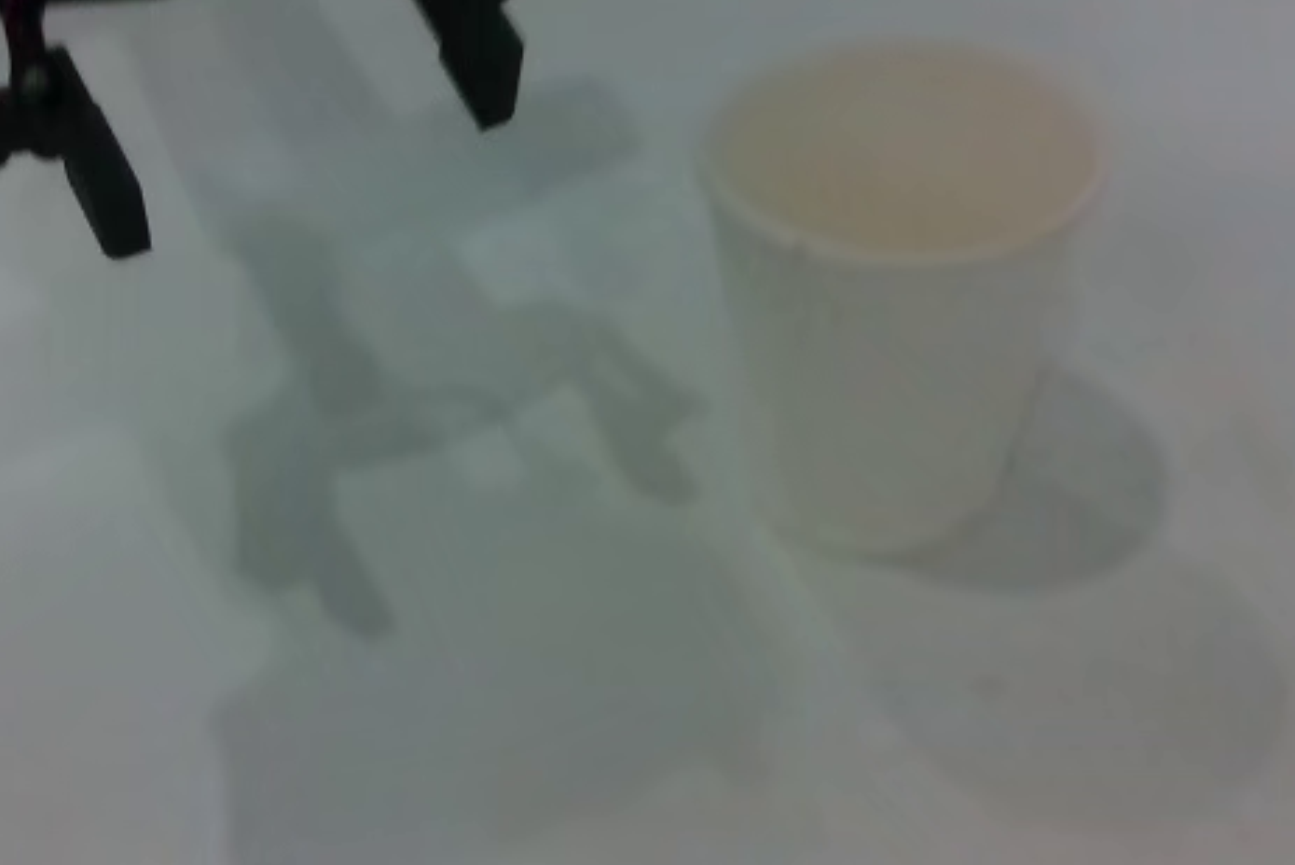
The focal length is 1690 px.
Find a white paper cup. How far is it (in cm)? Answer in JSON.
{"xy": [904, 183], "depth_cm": 33.5}
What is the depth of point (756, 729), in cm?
32.6
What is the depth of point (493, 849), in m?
0.31
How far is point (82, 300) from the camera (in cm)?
43.5
